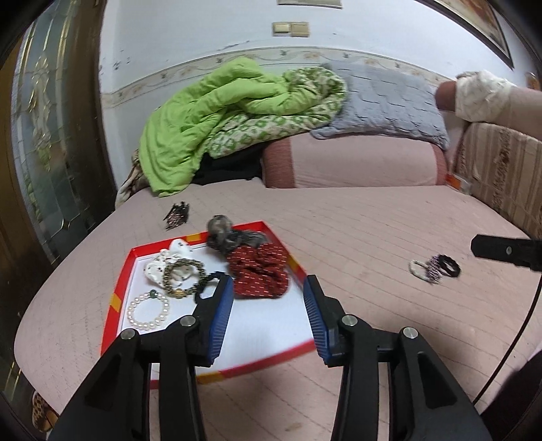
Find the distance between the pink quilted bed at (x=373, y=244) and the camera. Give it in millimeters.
361 millimeters
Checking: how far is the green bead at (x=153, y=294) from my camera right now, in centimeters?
25.2 centimeters
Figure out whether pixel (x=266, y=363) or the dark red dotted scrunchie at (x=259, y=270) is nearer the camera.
pixel (x=266, y=363)
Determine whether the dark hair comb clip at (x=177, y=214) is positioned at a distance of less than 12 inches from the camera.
no
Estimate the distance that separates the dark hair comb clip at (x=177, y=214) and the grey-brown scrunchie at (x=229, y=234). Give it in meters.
0.228 meters
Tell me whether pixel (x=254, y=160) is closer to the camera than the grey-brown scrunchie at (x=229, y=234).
no
